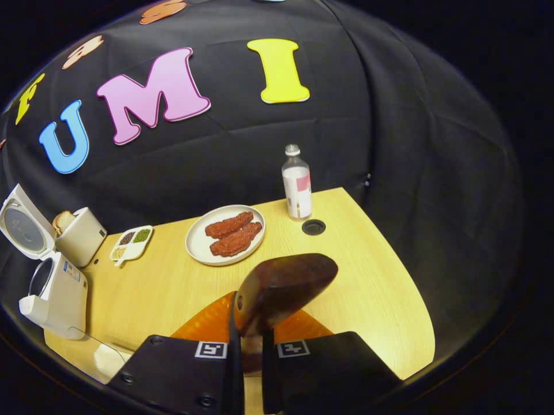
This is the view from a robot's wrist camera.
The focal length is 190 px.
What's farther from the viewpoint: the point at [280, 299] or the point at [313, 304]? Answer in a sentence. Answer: Comparing the point at [280, 299] with the point at [313, 304], the object at greater depth is the point at [313, 304].
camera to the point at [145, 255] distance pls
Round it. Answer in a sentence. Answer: The z-distance from the camera to the point at [145, 255] is 16 inches.
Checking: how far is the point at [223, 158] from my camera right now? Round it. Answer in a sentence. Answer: In camera coordinates, the point at [223, 158] has a depth of 22 inches.
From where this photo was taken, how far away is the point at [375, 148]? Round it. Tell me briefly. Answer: The point at [375, 148] sits 25 inches from the camera.
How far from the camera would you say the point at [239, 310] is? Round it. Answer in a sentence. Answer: In camera coordinates, the point at [239, 310] has a depth of 3 inches.
